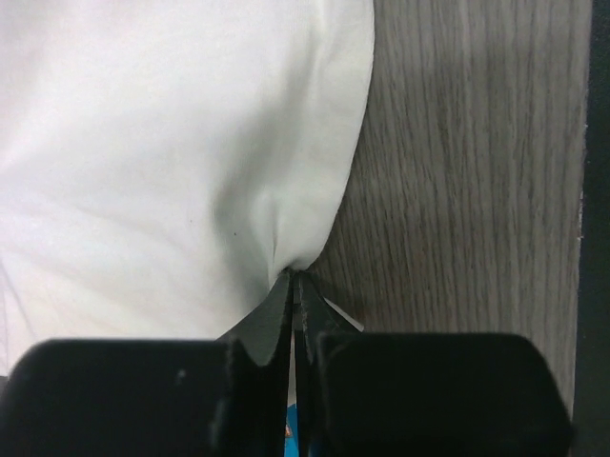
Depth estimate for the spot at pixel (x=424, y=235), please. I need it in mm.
I'd say 127 mm.
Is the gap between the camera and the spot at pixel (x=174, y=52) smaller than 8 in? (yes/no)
Yes.
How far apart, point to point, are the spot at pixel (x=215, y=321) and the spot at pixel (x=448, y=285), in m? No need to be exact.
I'd say 0.10 m.
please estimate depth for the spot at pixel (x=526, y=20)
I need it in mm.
Somewhere near 98 mm.
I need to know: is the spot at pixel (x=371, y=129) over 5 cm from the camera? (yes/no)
Yes.
